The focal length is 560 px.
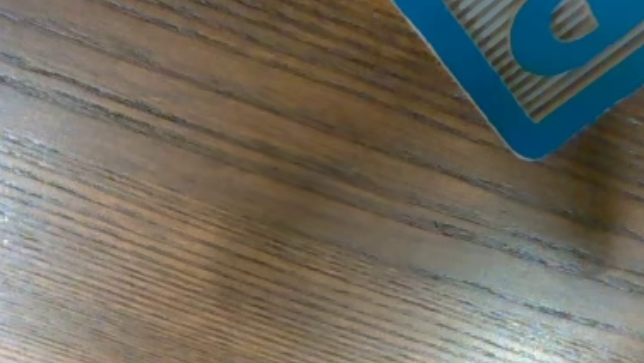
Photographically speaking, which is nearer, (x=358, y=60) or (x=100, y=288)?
(x=358, y=60)

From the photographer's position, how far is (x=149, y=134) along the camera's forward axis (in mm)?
102

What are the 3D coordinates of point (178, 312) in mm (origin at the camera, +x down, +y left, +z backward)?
(28, 30, -117)

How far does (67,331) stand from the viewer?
122 mm

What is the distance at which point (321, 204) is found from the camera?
10.4cm

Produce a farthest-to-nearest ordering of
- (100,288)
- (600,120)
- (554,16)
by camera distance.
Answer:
(100,288), (600,120), (554,16)

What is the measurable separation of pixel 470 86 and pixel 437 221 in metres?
0.044

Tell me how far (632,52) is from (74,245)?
10.2cm

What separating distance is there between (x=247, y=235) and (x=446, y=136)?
42 millimetres

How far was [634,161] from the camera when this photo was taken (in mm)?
95

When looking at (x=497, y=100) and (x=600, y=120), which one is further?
(x=600, y=120)

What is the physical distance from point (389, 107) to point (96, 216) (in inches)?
2.36

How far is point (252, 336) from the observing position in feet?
0.386

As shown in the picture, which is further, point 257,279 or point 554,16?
point 257,279

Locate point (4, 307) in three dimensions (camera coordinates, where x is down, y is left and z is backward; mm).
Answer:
(27, 68, -120)

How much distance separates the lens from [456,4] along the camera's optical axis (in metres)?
0.061

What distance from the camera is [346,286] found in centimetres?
11.1

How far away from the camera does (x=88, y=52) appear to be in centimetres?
9.7

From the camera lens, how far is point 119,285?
11.5cm

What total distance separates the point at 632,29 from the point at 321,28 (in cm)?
4.8

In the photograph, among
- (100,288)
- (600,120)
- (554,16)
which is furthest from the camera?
(100,288)

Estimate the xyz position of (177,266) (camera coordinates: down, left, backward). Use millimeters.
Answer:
(17, 29, -113)

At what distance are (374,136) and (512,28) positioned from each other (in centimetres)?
4.0
